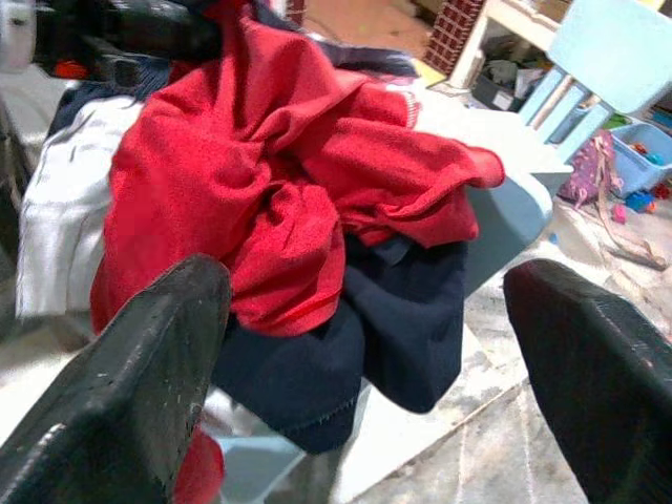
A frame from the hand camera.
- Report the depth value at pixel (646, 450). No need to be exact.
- approx. 0.06 metres
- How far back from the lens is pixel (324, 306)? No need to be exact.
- approx. 0.22 metres
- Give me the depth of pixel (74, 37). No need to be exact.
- approx. 0.22 metres
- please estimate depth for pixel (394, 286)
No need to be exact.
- approx. 0.25 metres
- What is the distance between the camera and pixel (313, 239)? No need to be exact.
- approx. 0.21 metres
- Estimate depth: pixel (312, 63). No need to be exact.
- approx. 0.23 metres
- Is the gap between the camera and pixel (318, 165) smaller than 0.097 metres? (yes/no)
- no
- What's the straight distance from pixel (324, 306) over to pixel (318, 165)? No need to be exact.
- approx. 0.08 metres
